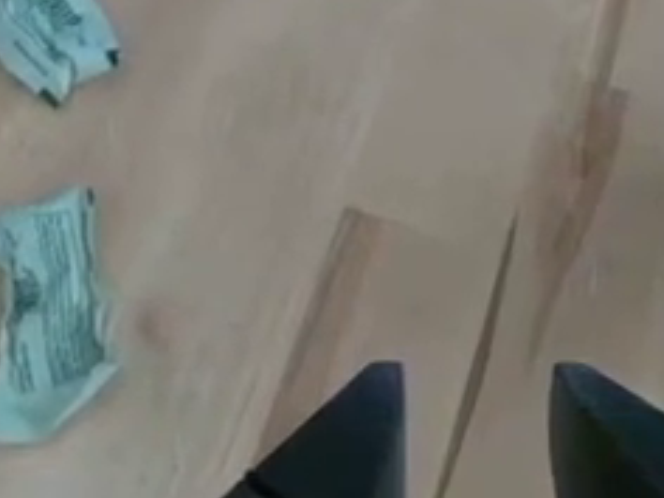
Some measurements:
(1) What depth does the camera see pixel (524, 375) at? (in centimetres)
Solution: Approximately 22.7 cm.
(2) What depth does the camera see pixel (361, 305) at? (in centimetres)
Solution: Approximately 22.9 cm.
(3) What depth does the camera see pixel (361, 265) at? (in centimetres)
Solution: Approximately 23.2 cm.
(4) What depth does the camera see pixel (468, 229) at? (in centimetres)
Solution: Approximately 23.9 cm.
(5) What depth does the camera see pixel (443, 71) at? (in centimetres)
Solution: Approximately 25.4 cm.
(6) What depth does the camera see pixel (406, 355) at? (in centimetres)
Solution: Approximately 22.5 cm.
